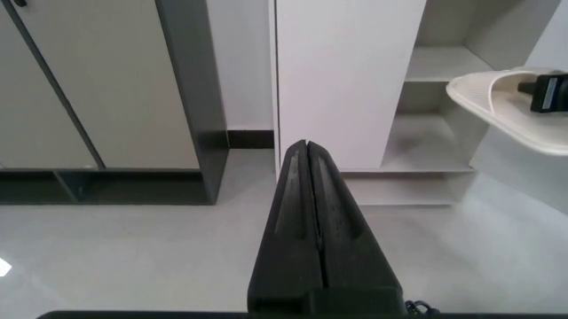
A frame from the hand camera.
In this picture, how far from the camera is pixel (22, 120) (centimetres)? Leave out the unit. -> 69.1
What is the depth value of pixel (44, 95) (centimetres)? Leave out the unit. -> 64.5
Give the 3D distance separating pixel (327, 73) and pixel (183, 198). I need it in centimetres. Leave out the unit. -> 55.9
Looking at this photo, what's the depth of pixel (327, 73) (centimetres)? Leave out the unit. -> 61.5
